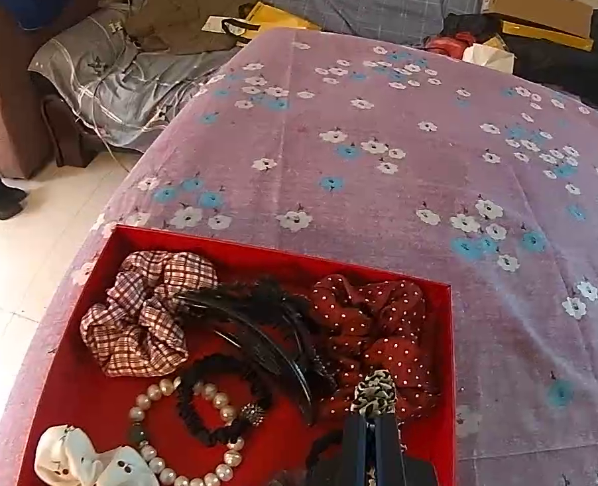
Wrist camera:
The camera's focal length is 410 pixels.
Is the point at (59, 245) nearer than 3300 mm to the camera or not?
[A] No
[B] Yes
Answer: [B] Yes
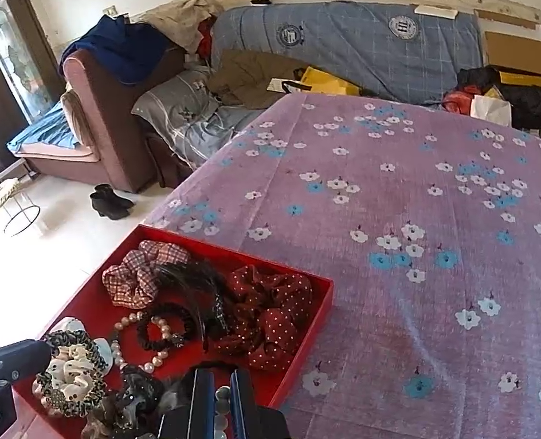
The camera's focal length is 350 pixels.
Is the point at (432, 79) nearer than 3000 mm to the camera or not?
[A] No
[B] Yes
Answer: [B] Yes
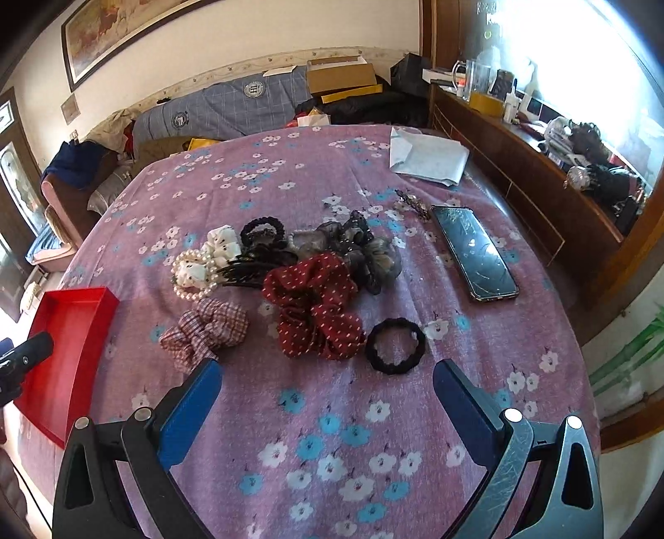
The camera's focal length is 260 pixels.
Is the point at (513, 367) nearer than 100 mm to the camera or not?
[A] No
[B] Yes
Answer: [A] No
